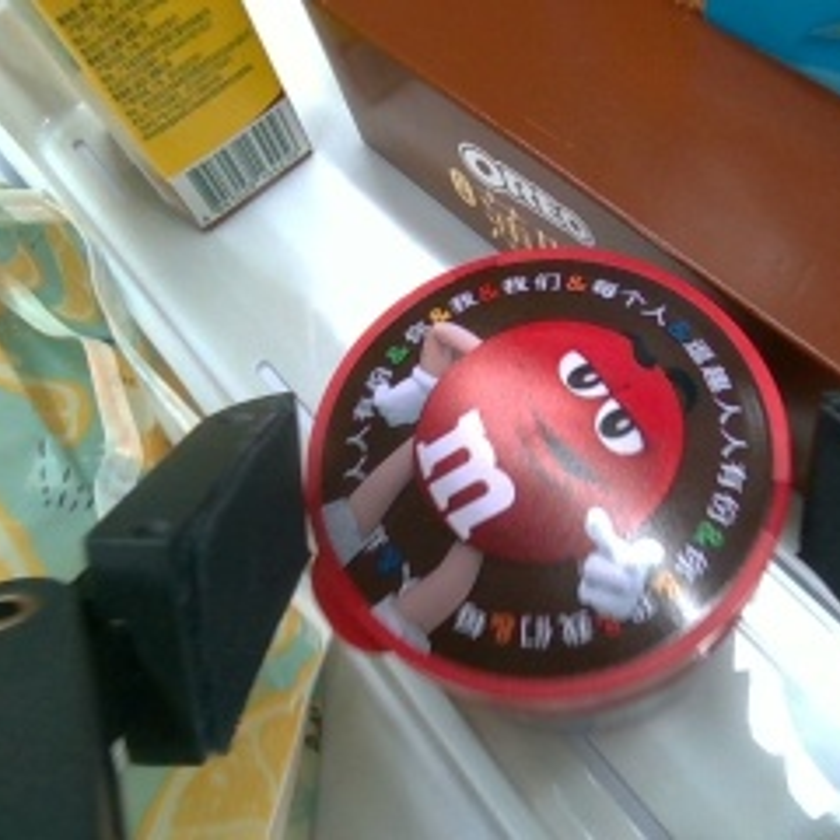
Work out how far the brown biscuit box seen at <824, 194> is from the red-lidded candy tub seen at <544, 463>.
Roughly 8.1 centimetres.
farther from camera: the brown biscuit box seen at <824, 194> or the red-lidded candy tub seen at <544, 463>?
The brown biscuit box.
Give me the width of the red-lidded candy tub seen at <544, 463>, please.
Roughly 5.9 centimetres.
